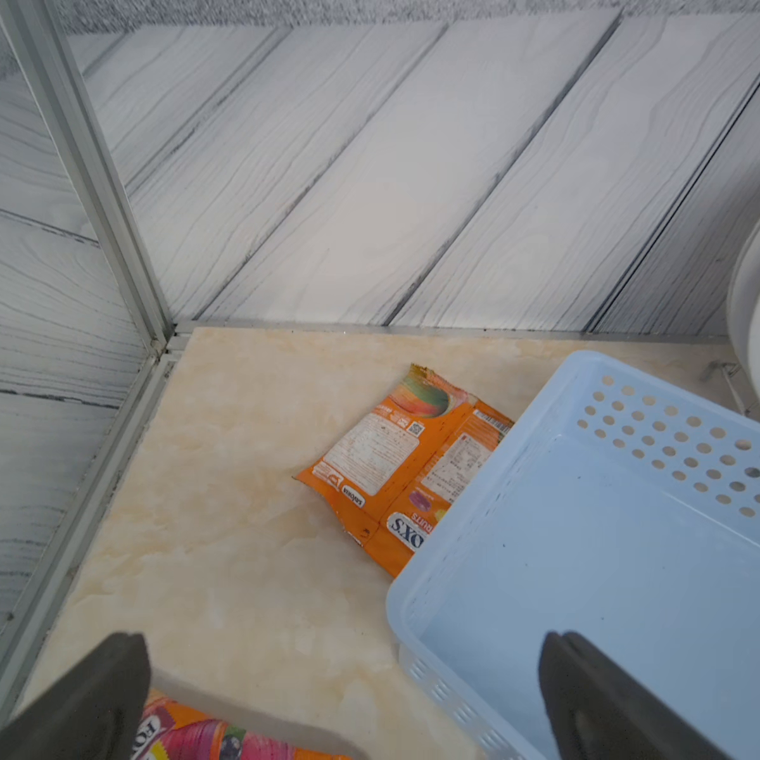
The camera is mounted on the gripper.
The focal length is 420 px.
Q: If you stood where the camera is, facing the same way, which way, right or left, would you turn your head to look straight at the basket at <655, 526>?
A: Right.
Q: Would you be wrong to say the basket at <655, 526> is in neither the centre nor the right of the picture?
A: Yes.
